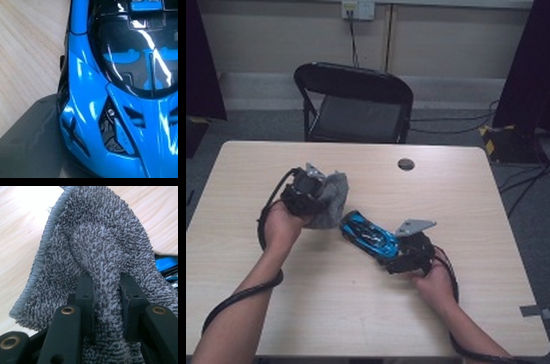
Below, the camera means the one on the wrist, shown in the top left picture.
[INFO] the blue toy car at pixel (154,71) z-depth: 8 cm
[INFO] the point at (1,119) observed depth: 12 cm
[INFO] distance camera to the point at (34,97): 12 cm
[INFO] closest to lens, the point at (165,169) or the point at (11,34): The point at (165,169)
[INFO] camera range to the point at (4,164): 7 cm
